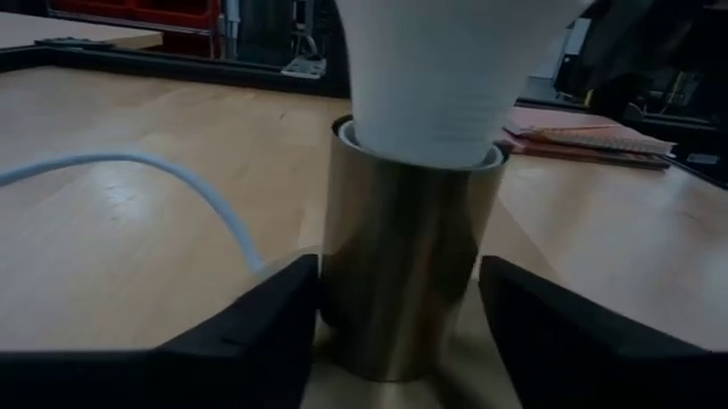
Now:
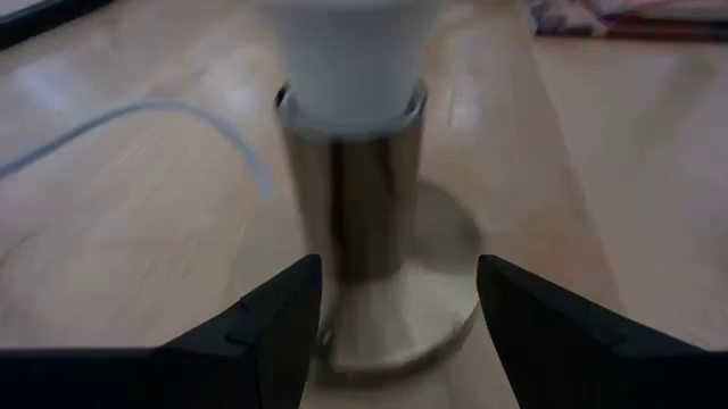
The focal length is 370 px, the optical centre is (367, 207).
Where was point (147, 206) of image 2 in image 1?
out of view
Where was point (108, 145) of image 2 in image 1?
out of view
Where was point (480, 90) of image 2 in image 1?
hidden
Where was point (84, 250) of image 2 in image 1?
out of view
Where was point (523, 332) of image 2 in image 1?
on the gripper
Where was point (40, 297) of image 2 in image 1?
out of view
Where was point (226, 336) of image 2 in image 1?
on the gripper
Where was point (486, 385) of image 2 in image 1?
out of view
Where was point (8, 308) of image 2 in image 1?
out of view
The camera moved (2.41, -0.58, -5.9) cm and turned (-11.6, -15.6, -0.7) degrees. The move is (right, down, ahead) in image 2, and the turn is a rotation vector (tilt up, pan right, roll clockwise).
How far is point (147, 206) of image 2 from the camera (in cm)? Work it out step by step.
Match in image 1: out of view, so can't triangulate
Depth by eye ≈ 19.2 cm
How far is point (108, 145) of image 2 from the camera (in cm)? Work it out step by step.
Match in image 1: out of view, so can't triangulate
Depth by eye ≈ 23.2 cm
